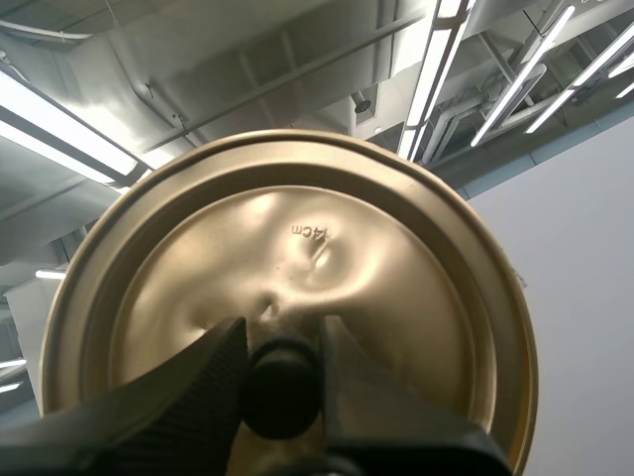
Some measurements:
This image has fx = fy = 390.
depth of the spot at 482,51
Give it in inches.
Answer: 104.2 in
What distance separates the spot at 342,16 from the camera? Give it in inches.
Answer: 58.2 in
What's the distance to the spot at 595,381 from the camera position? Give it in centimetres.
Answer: 32.9 cm
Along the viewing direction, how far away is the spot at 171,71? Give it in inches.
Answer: 55.8 in
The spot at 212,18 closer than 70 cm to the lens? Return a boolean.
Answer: false
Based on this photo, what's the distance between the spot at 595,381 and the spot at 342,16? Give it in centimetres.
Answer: 150.6 cm
